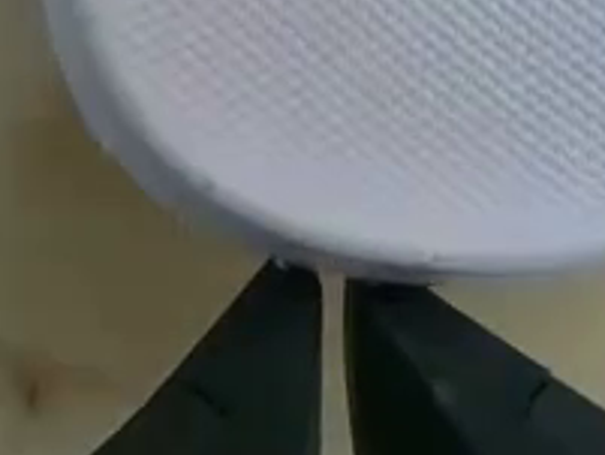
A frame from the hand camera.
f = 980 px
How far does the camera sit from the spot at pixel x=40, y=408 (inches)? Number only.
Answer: 4.9
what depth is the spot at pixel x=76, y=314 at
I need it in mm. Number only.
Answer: 121
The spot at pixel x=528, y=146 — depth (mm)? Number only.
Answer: 99
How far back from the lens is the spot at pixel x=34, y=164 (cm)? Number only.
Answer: 11.6
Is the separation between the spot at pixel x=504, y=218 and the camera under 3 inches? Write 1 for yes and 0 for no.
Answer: 0
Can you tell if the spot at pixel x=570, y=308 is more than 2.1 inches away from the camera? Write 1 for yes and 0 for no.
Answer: 1
